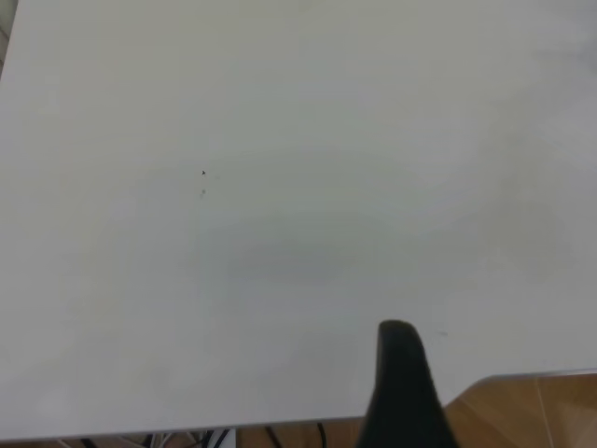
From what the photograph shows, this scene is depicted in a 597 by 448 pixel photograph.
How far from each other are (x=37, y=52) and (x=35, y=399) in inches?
14.26

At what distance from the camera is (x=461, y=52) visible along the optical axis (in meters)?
0.584

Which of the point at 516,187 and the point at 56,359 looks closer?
the point at 56,359

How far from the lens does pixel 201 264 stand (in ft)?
1.609

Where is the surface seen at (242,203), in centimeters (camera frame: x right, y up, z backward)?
(-5.7, 2.4, -51.6)

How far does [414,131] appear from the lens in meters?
0.545

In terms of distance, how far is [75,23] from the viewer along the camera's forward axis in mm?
621

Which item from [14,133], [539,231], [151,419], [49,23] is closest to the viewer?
[151,419]

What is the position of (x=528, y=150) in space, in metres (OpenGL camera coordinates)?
(0.206, 0.074, -0.530)

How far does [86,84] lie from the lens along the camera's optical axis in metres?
0.583

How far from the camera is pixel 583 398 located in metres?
1.075

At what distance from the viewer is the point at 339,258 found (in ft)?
1.604

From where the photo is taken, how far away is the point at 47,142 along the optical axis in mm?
553

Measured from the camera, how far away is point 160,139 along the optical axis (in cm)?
55.0

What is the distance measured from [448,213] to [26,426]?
380mm

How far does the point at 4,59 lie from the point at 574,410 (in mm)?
1089

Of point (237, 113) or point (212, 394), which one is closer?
point (212, 394)

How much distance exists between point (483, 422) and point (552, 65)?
2.402ft

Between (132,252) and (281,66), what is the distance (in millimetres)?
241

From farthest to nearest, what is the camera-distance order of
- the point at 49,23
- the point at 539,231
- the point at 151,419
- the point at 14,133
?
the point at 49,23 > the point at 14,133 > the point at 539,231 > the point at 151,419

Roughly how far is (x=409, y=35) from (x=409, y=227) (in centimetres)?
22.2

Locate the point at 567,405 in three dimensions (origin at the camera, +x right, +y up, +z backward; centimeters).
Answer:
(49.8, -33.2, -109.5)

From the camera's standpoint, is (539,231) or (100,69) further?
(100,69)
